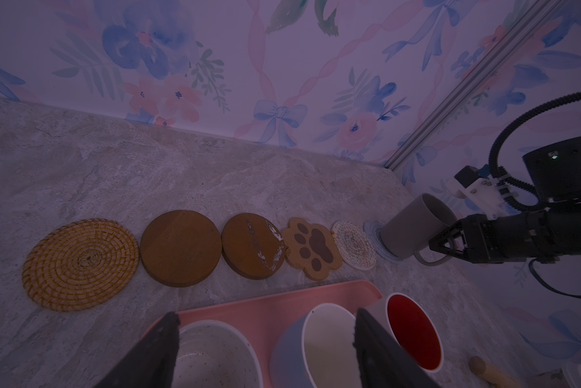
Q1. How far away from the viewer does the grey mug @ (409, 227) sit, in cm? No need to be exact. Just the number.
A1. 43

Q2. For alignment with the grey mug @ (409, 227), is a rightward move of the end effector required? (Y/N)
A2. Y

